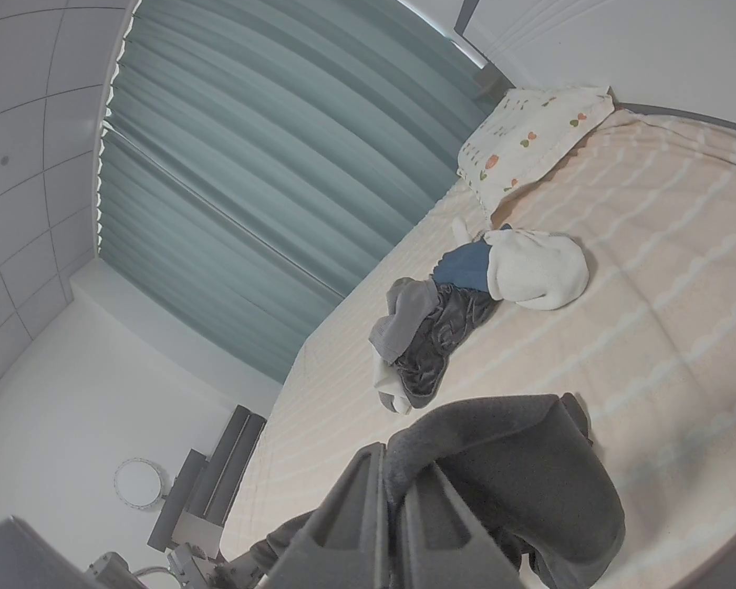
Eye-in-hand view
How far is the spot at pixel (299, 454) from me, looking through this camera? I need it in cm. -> Roughly 82 centimeters.
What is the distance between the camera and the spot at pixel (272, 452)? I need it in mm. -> Roughly 1060 millimeters.
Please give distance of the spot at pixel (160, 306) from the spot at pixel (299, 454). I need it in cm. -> Roughly 285 centimeters.
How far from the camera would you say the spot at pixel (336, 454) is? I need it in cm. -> Roughly 63 centimeters.
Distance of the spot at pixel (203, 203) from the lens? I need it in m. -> Roughly 1.84 meters.
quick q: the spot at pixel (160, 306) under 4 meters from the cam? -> Yes.
